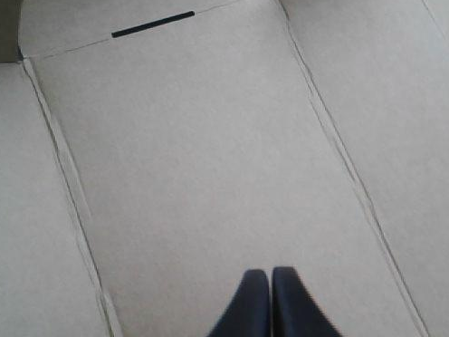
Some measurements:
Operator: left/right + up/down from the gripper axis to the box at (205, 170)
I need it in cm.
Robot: The alignment correction needed for the box at (205, 170) in the tool frame is 3.9 centimeters to the left and 2.4 centimeters down.
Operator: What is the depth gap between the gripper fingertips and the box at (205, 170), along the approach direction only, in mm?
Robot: Still 177 millimeters.
